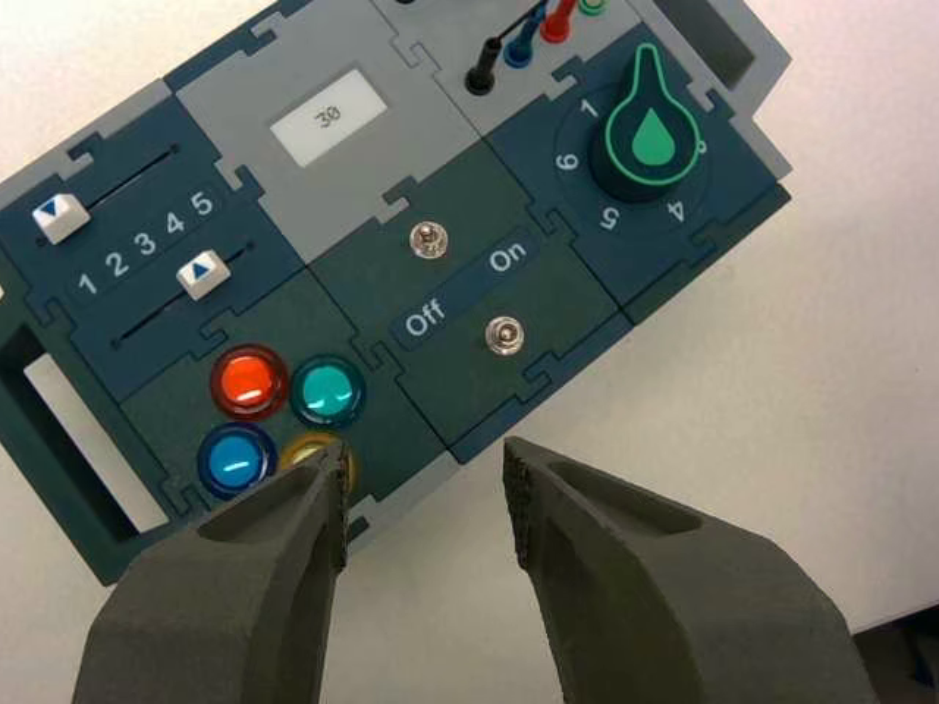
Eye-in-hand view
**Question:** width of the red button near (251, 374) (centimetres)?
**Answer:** 3.1 cm

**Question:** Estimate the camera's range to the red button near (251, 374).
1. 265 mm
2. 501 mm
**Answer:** 1.

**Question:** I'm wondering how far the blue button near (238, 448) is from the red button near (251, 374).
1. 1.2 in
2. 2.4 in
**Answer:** 1.

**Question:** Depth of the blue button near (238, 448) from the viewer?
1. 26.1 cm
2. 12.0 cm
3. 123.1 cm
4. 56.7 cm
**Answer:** 1.

